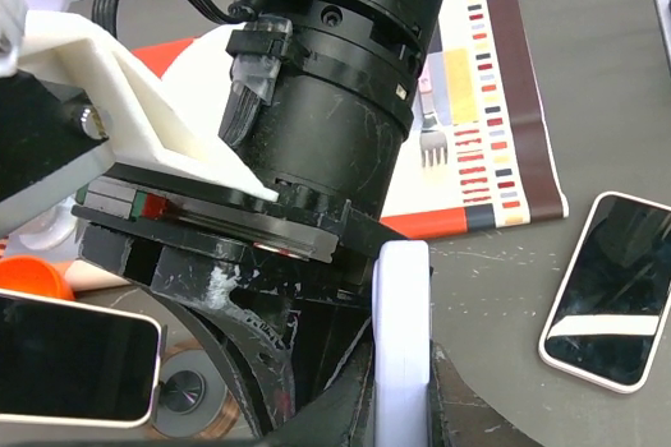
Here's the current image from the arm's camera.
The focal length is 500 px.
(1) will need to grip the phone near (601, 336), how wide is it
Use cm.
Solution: About 7.5 cm, judging by the image.
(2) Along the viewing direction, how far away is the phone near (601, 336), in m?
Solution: Looks like 0.357 m.
